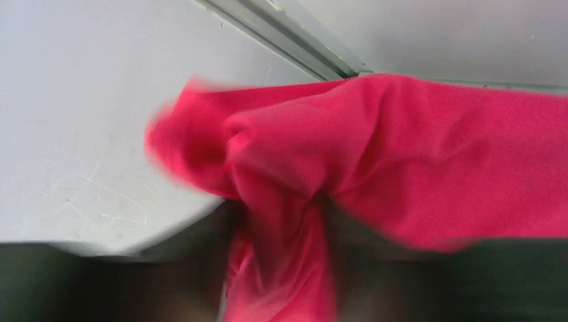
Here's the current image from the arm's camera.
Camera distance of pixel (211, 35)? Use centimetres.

About 28.9 cm.

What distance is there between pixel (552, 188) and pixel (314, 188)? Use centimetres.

About 13.1 cm.

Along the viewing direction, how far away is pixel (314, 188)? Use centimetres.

About 12.9 cm.

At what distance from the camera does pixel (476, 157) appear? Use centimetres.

About 15.0 cm.

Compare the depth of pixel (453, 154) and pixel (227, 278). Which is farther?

Pixel (453, 154).

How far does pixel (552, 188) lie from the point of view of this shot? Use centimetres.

About 15.2 cm.

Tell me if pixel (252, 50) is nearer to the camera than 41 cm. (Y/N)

Y.

